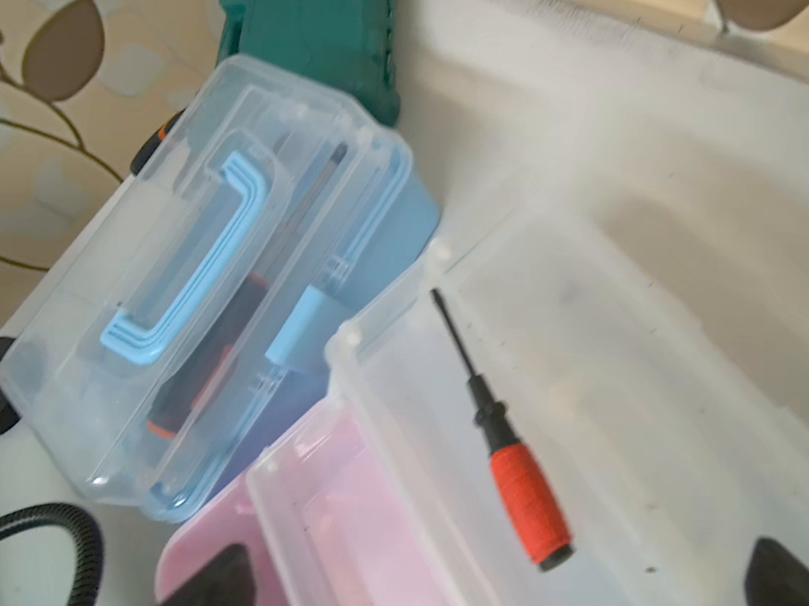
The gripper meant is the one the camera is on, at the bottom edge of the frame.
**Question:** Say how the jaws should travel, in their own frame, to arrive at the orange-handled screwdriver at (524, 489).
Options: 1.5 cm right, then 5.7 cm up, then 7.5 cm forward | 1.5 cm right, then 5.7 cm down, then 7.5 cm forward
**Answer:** 1.5 cm right, then 5.7 cm down, then 7.5 cm forward

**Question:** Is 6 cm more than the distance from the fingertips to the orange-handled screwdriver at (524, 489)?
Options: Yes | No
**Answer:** No

